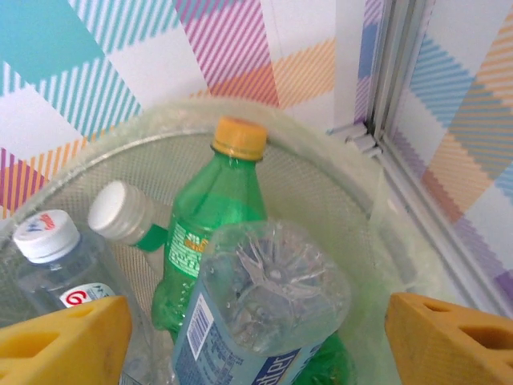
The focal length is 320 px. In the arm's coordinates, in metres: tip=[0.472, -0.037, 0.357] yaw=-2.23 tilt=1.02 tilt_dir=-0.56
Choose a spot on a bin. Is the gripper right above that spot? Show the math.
Bin: at (319, 184)
Spot straight below the gripper: (273, 330)
Gap right in the picture ~ 0.028 m
Gap up in the picture ~ 0.090 m
Picture right, in the arm's axes = (cos(yaw), sin(yaw)) = (cos(-2.23), sin(-2.23)) = (-0.612, -0.790)
Picture up, in the arm's axes = (-sin(yaw), cos(yaw)) = (0.790, -0.612)
Move = gap right * picture right + gap up * picture up = 0.028 * (-0.612, -0.790) + 0.090 * (0.790, -0.612) = (0.054, -0.077) m
Target = tip + move = (0.472, -0.037) + (0.054, -0.077) = (0.526, -0.114) m
Distance to move = sqrt(0.054**2 + (-0.077)**2) = 0.094 m
Lined up (within 0.02 m)? 0.094 >= 0.02, so no
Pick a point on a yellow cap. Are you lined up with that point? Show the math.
Yellow cap: at (239, 138)
Spot straight below the gripper: (273, 330)
Gap right in the picture ~ -0.015 m
Gap up in the picture ~ 0.101 m
Picture right, in the arm's axes = (cos(yaw), sin(yaw)) = (cos(-2.23), sin(-2.23)) = (-0.612, -0.790)
Picture up, in the arm's axes = (-sin(yaw), cos(yaw)) = (0.790, -0.612)
Move = gap right * picture right + gap up * picture up = -0.015 * (-0.612, -0.790) + 0.101 * (0.790, -0.612) = (0.089, -0.050) m
Target = tip + move = (0.472, -0.037) + (0.089, -0.050) = (0.561, -0.087) m
Distance to move = sqrt(0.089**2 + (-0.050)**2) = 0.102 m
Lined up (within 0.02 m)? 0.102 >= 0.02, so no
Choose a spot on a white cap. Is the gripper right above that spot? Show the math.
White cap: at (49, 234)
Spot straight below the gripper: (273, 330)
Gap right in the picture ~ -0.137 m
Gap up in the picture ~ 0.061 m
Picture right, in the arm's axes = (cos(yaw), sin(yaw)) = (cos(-2.23), sin(-2.23)) = (-0.612, -0.790)
Picture up, in the arm's axes = (-sin(yaw), cos(yaw)) = (0.790, -0.612)
Move = gap right * picture right + gap up * picture up = -0.137 * (-0.612, -0.790) + 0.061 * (0.790, -0.612) = (0.132, 0.071) m
Target = tip + move = (0.472, -0.037) + (0.132, 0.071) = (0.604, 0.034) m
Distance to move = sqrt(0.132**2 + 0.071**2) = 0.150 m
Lined up (within 0.02 m)? 0.150 >= 0.02, so no
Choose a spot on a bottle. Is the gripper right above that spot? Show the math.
Bottle: at (223, 196)
Spot straight below the gripper: (273, 330)
Gap right in the picture ~ -0.029 m
Gap up in the picture ~ 0.079 m
Picture right, in the arm's axes = (cos(yaw), sin(yaw)) = (cos(-2.23), sin(-2.23)) = (-0.612, -0.790)
Picture up, in the arm's axes = (-sin(yaw), cos(yaw)) = (0.790, -0.612)
Move = gap right * picture right + gap up * picture up = -0.029 * (-0.612, -0.790) + 0.079 * (0.790, -0.612) = (0.080, -0.025) m
Target = tip + move = (0.472, -0.037) + (0.080, -0.025) = (0.552, -0.062) m
Distance to move = sqrt(0.080**2 + (-0.025)**2) = 0.084 m
Lined up (within 0.02 m)? 0.084 >= 0.02, so no
